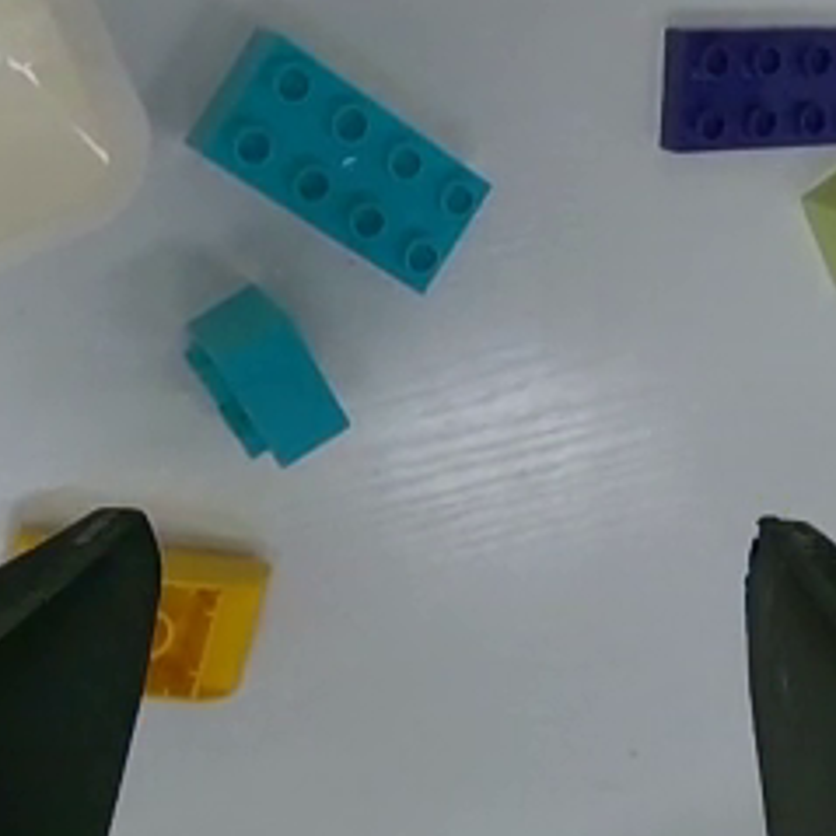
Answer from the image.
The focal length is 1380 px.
After releasing the cyan lego at x=292, y=127, which way in the camera image should the wrist move to get to the dark purple brick at x=757, y=85, left or right?
(A) right (B) left
Answer: A
Reading the objects left to right like words in a sentence, does the cyan lego at x=292, y=127 come after or before the dark purple brick at x=757, y=85?
(A) before (B) after
Answer: A
